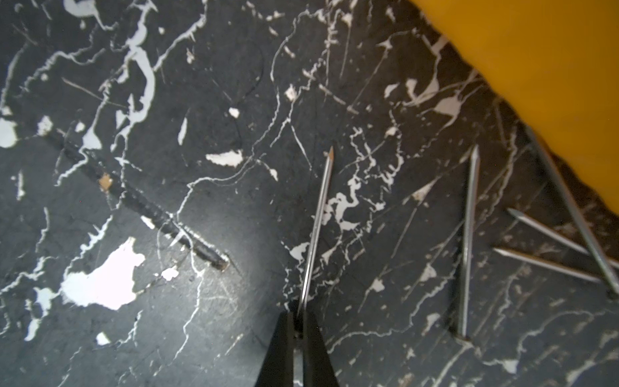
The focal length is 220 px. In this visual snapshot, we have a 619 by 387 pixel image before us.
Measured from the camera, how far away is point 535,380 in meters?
0.104

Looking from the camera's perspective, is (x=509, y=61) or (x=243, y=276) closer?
(x=509, y=61)

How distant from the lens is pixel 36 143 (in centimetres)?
9.1

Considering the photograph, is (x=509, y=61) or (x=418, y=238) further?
(x=418, y=238)

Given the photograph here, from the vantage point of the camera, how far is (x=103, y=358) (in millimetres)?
98

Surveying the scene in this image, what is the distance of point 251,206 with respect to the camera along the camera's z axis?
0.095m

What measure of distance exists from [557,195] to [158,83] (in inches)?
6.68

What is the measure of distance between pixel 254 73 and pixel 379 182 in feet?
0.218

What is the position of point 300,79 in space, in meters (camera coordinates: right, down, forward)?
(-0.004, -0.043, 0.092)

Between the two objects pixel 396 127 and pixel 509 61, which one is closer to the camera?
pixel 509 61

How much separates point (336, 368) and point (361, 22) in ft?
0.449

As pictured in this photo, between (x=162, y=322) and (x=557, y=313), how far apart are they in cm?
17.3

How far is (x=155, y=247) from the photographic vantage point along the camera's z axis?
95mm

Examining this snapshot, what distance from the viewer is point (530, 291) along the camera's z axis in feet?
0.330

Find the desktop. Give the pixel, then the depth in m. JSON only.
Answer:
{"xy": [160, 322], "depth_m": 0.097}

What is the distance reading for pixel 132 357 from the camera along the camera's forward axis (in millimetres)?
98

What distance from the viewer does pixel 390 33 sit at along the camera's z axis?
9.1cm

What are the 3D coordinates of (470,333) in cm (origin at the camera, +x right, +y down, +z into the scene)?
(7.0, 5.7, 10.1)
